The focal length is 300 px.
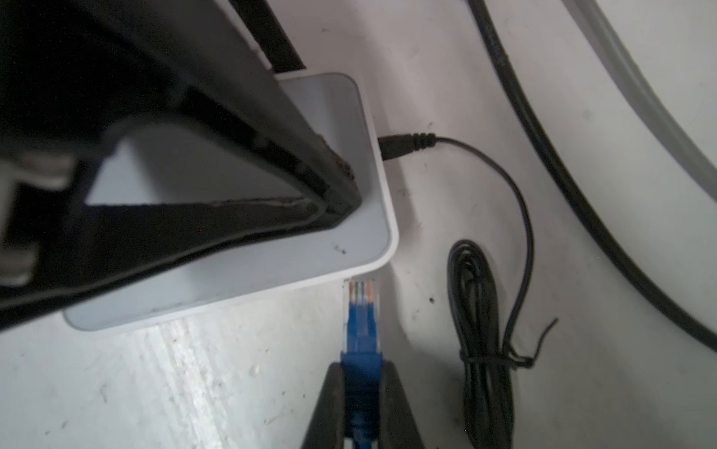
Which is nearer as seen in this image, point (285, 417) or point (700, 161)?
point (285, 417)

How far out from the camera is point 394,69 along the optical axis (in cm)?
13.0

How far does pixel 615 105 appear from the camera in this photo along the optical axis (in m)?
0.135

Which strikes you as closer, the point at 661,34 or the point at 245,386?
the point at 245,386

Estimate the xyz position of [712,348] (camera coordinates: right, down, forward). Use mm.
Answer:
(139, 45, 119)

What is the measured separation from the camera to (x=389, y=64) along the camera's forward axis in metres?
0.130

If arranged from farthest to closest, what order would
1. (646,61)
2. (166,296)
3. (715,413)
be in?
(646,61), (715,413), (166,296)

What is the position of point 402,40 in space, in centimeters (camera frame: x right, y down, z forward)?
(2.0, -8.0, 13.3)

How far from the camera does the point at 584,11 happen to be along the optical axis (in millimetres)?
142

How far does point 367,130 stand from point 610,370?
0.126m

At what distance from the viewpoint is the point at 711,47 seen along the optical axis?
0.470 ft

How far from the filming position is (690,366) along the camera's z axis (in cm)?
11.9

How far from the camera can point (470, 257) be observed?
109mm

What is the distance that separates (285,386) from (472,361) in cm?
6.5

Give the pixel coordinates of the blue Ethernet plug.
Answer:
(361, 313)

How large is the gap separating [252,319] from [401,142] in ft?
0.269

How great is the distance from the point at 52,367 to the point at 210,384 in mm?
53

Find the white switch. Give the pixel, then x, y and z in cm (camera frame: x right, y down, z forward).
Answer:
[354,240], at (-0.1, 0.4, 9.6)

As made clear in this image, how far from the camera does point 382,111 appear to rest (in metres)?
0.127
